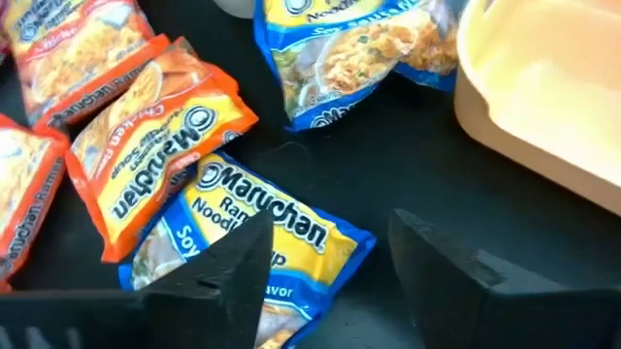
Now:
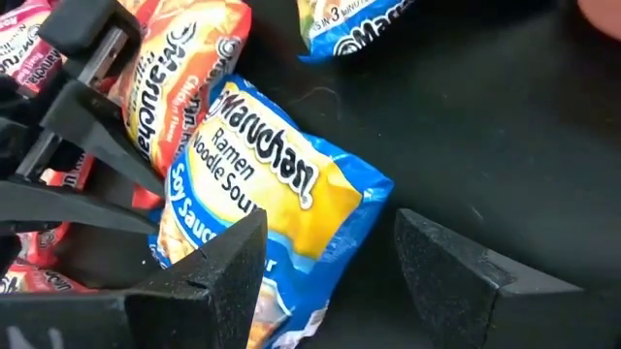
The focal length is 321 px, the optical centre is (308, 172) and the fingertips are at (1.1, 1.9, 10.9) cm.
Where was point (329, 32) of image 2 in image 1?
[308, 113]
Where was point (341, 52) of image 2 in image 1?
[315, 126]
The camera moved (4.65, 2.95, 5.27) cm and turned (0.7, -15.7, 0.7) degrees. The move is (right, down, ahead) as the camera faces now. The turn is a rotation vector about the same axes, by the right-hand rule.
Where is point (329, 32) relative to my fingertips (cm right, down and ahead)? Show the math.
Match in image 1: (308, 113)
Lens distortion: small
With the camera's turn undone = (308, 113) rotated by (-0.7, 15.7, -0.7) degrees = (397, 114)
Parallax in y = 114 − 32 = 82 px
Pixels from centre = 114 − 172 = -58 px
Depth = (focal length × move down − pixels from centre × move ahead) / parallax = (321 × 2.95 − (-58) × 5.27) / 82 = (946.95 − (-305.66)) / 82 = 1252.61 / 82 = 15.3 cm
Right of the camera = (x − centre x) × depth / focal length = (329 − 308) × 15.3 / 321 = 1.0 cm
Down from the camera = (y − centre y) × depth / focal length = (32 − 172) × 15.3 / 321 = -6.7 cm
From the fingertips = (right, down, depth) − fingertips = (1.0, -6.7, 15.3) − (1.1, 1.9, 10.9) = (-0.1, -8.6, 4.4) cm
Between the fingers? no
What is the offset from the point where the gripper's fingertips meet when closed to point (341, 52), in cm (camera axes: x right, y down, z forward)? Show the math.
Match in image 1: (315, 126)
Lens distortion: small
With the camera's turn undone = (315, 126) rotated by (-0.7, 15.7, -0.7) degrees = (405, 127)
Parallax in y = 127 − 52 = 75 px
Pixels from centre = 127 − 172 = -45 px
Depth = (focal length × move down − pixels from centre × move ahead) / parallax = (321 × 2.95 − (-45) × 5.27) / 75 = (946.95 − (-237.15)) / 75 = 1184.1 / 75 = 15.8 cm
Right of the camera = (x − centre x) × depth / focal length = (341 − 308) × 15.8 / 321 = 1.6 cm
Down from the camera = (y − centre y) × depth / focal length = (52 − 172) × 15.8 / 321 = -5.9 cm
From the fingertips = (right, down, depth) − fingertips = (1.6, -5.9, 15.8) − (1.1, 1.9, 10.9) = (0.5, -7.8, 4.9) cm
Between the fingers? no
